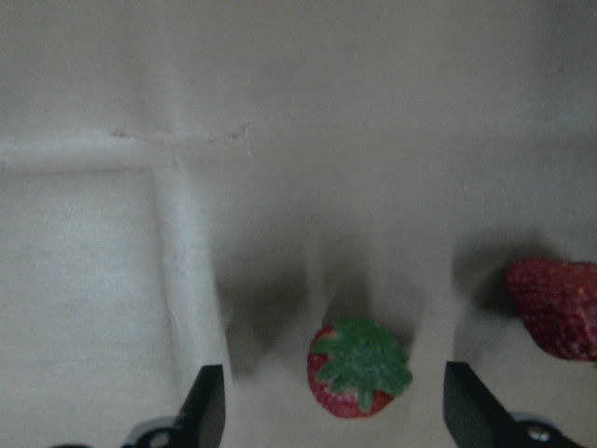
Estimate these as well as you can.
Prompt: For this image, is pixel [520, 35] less than 0.08 meters away from the camera? (Y/N)
Response: N

Prompt: For this image, is pixel [426, 167] less than 0.3 meters away from the camera? (Y/N)
Response: Y

Prompt: For this image, is pixel [95, 378] less than 0.1 meters away from the camera? (Y/N)
Response: N

Prompt: For this image, is pixel [75, 43] less than 0.07 meters away from the camera? (Y/N)
Response: N

Prompt: For this image, is pixel [392, 252] less than 0.2 meters away from the camera? (Y/N)
Response: Y

